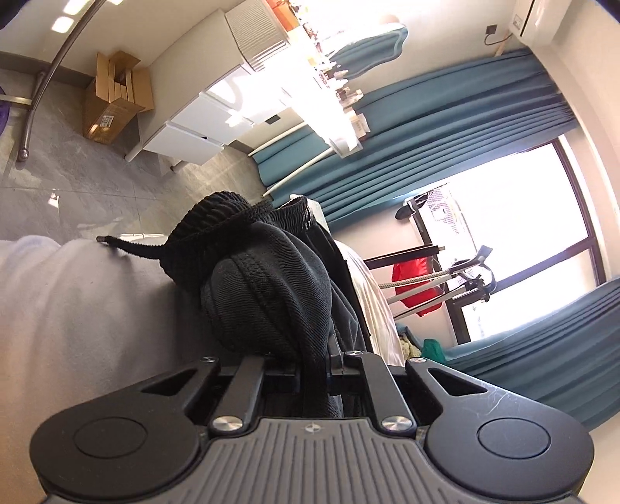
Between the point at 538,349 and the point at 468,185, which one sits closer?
the point at 538,349

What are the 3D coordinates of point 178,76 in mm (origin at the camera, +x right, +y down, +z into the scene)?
(-507, -724, 813)

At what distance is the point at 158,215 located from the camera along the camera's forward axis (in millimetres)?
1054

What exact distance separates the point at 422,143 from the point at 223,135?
1.32m

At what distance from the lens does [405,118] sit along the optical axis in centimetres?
174.3

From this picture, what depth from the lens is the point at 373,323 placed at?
0.68 m

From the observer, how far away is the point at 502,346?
1.60m

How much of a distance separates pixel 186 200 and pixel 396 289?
3.876ft

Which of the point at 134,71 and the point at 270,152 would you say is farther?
the point at 270,152

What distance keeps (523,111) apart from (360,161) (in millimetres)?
1322

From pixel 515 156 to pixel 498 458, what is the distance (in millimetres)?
2445

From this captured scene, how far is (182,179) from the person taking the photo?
4.147ft

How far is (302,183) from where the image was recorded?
6.584 feet

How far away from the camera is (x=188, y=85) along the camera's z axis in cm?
79.9

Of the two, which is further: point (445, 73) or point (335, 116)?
point (445, 73)

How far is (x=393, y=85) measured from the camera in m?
1.71

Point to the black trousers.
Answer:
(271, 294)

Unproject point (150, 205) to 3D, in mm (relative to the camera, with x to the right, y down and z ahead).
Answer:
(-667, -265, 1031)
